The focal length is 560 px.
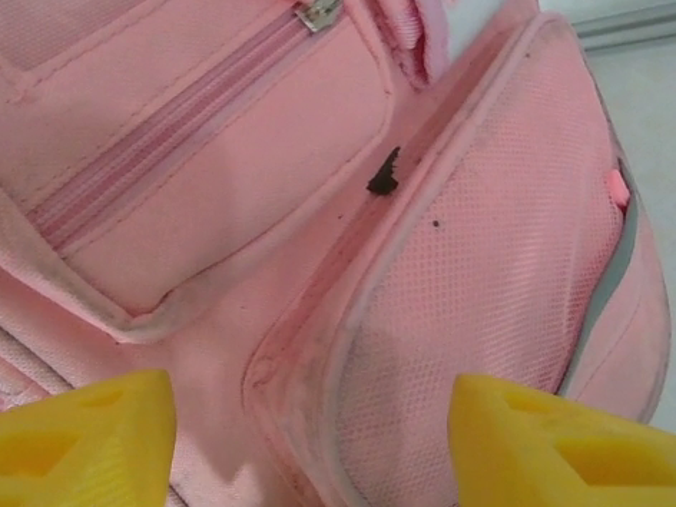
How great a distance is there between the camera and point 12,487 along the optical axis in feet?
0.193

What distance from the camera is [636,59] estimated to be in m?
0.674

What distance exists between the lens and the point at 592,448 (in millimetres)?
74

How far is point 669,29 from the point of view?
2.092 ft

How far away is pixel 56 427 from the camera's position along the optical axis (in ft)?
0.233

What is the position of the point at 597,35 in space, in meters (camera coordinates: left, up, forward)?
(-0.315, 0.265, 0.680)

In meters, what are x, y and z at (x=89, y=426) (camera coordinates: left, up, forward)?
(0.032, -0.022, 0.071)

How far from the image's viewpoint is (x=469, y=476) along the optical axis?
89mm

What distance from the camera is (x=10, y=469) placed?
0.071m

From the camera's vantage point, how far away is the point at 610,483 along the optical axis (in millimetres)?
75

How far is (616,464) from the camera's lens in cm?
7.3

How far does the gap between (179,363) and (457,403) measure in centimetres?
6.6

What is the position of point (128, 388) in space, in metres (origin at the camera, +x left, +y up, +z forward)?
(0.031, -0.020, 0.081)
